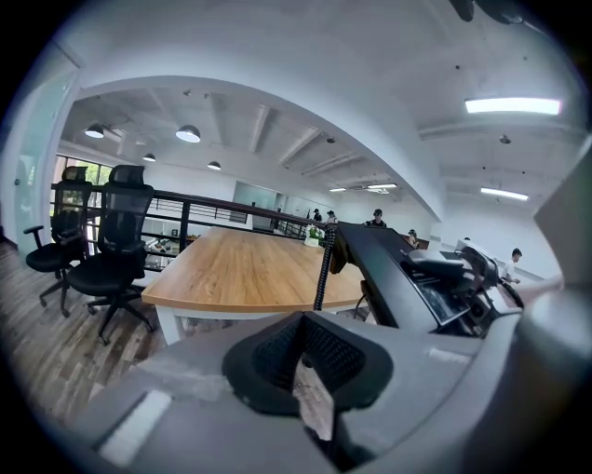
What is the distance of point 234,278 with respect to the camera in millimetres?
442

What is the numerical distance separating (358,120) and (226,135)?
505.6 centimetres

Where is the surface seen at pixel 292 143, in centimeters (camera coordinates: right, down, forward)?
(-12.3, -343.5, 463.6)

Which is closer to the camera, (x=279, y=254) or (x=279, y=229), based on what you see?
(x=279, y=254)

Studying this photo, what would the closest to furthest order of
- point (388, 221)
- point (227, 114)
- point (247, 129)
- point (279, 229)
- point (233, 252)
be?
point (233, 252) < point (227, 114) < point (247, 129) < point (388, 221) < point (279, 229)

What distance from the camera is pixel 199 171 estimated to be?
17.734 ft

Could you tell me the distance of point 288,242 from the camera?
124.7 centimetres

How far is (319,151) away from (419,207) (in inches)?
178.14

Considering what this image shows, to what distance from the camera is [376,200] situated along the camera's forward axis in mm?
5893

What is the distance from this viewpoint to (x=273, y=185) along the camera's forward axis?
6526 millimetres

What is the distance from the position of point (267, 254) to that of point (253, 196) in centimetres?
661.6

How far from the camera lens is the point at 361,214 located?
20.677ft

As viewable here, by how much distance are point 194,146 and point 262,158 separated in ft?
10.424

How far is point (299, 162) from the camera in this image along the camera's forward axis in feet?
19.242

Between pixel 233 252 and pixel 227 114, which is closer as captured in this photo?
pixel 233 252

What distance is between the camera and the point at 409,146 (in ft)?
7.192

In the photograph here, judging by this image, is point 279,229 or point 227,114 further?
point 279,229

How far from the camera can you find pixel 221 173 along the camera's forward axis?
584.1 centimetres

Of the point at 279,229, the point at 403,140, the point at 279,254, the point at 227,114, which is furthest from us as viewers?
the point at 279,229

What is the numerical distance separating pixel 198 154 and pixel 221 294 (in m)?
7.269

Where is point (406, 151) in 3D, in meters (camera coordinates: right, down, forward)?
(2.254, -1.766, 2.181)

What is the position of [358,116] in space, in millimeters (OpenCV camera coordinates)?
(936, -1805, 1627)

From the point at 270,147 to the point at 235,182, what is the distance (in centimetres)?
235.7
